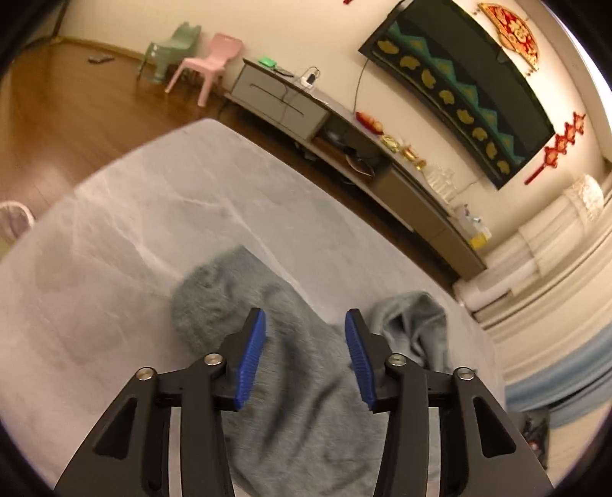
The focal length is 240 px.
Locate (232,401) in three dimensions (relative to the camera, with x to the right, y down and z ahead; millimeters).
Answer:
(-22, 45, 61)

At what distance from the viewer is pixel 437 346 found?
0.37m

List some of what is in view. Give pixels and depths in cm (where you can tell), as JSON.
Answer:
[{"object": "long low TV cabinet", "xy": [344, 138], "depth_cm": 148.6}, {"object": "dark wall panel", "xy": [458, 88], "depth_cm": 98.2}, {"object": "pink chair", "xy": [210, 65], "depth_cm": 117.5}, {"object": "green chair", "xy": [172, 50]}]

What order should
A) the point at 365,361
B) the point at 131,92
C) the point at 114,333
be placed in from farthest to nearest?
the point at 131,92 → the point at 114,333 → the point at 365,361

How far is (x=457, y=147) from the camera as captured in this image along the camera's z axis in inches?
52.60

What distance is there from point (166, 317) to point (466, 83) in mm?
1796

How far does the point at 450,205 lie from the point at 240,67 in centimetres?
191.6

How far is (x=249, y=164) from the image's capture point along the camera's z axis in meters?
0.44

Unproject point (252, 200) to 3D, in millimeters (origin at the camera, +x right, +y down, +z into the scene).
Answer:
(-84, -91, 388)

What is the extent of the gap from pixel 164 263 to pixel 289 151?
57.40 inches

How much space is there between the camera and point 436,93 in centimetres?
107.5

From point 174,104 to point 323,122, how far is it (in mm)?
1028

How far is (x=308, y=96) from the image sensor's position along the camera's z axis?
45.07 inches

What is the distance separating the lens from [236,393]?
63 mm

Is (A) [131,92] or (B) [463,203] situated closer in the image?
(A) [131,92]

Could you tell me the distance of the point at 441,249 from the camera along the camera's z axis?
1532mm

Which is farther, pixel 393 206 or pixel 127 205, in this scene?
pixel 393 206

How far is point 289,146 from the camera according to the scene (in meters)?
1.55
